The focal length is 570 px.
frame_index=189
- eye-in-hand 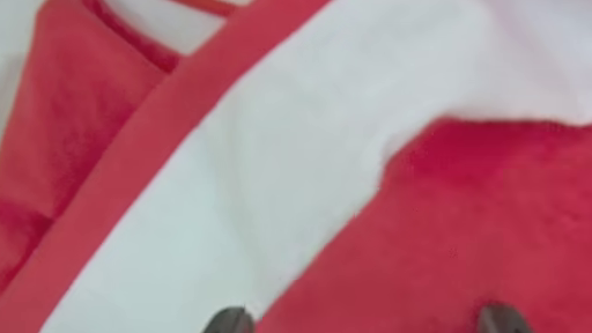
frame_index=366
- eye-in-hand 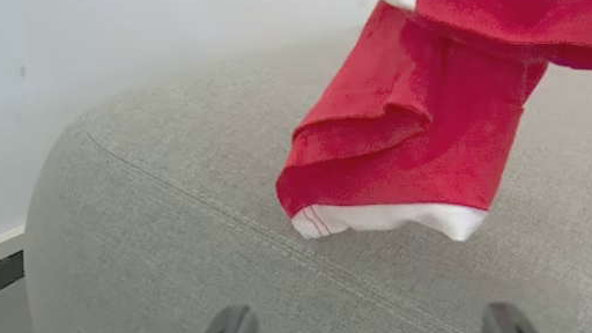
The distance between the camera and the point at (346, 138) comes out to 29 cm.
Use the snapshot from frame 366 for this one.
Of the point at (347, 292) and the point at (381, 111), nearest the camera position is the point at (381, 111).
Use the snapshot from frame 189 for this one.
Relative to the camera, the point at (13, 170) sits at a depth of 14 cm.
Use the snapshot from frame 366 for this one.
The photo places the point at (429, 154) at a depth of 27 cm.
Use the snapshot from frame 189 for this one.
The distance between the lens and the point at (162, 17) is 13 cm.
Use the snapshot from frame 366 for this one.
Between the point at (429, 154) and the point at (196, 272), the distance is 17 cm.
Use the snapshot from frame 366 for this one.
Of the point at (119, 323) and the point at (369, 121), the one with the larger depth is the point at (119, 323).
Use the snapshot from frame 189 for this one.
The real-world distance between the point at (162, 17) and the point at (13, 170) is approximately 5 cm.
